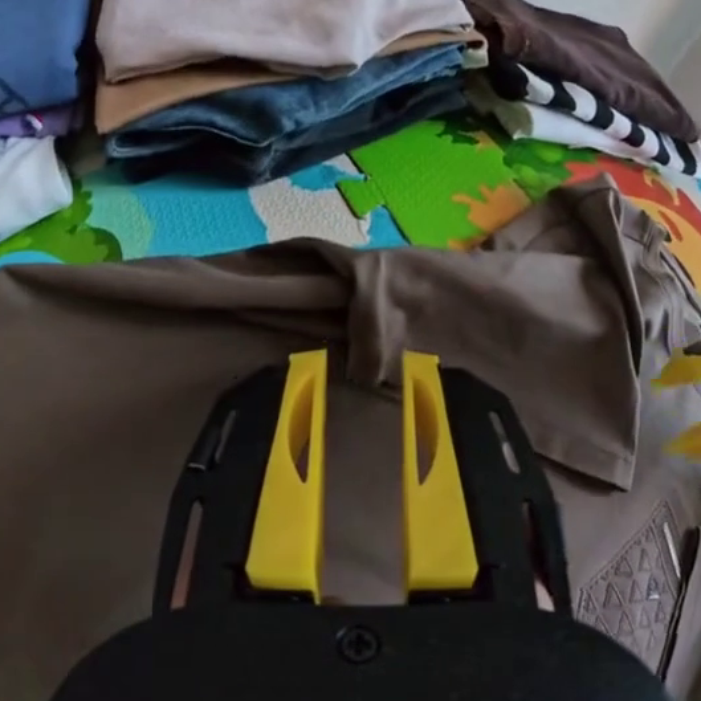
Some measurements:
Does this frame include the colourful play mat?
=> yes
